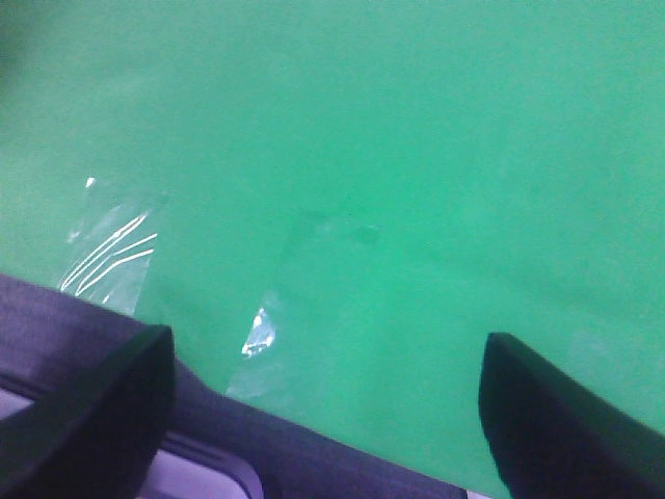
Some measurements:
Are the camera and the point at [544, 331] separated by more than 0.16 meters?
yes

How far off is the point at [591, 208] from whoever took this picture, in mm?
344 millimeters

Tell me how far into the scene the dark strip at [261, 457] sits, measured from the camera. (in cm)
33 centimeters

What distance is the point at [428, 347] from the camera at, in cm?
32 centimeters

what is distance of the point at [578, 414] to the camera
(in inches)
3 inches

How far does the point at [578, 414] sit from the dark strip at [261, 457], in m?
0.28 meters

